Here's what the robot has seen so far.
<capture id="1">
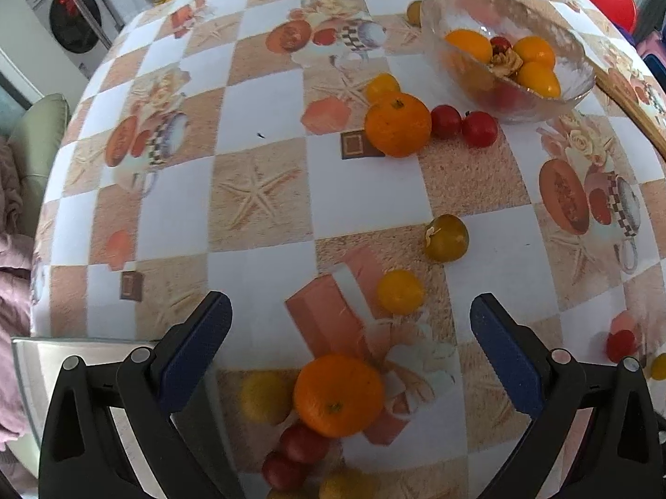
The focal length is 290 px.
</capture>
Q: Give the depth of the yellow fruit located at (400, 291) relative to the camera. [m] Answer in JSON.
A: {"value_m": 0.123}
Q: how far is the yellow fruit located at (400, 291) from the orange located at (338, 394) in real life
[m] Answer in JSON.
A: {"value_m": 0.052}
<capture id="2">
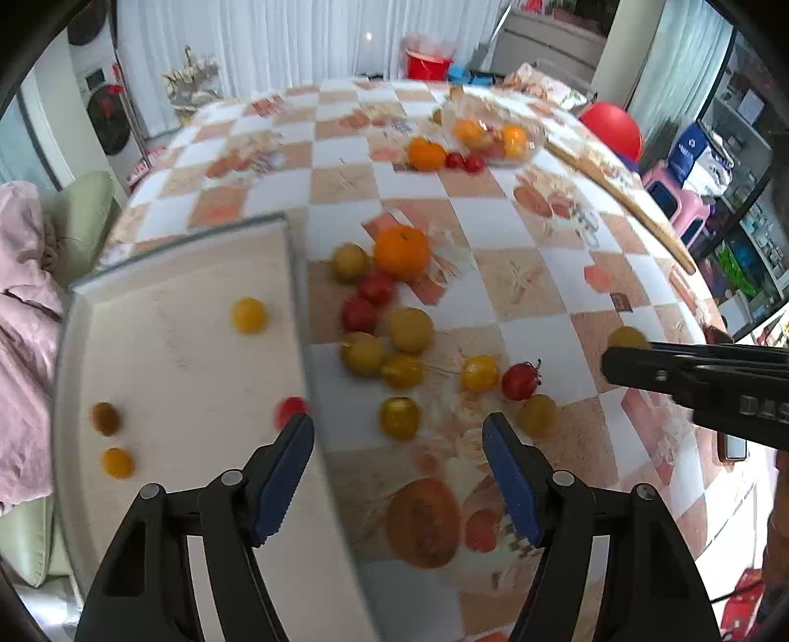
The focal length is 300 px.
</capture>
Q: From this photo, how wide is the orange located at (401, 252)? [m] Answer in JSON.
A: {"value_m": 0.039}
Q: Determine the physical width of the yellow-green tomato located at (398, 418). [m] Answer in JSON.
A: {"value_m": 0.023}
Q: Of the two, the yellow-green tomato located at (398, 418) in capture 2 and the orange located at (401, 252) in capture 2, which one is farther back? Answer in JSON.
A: {"value": "orange"}
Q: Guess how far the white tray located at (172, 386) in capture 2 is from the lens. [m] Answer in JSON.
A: {"value_m": 0.155}
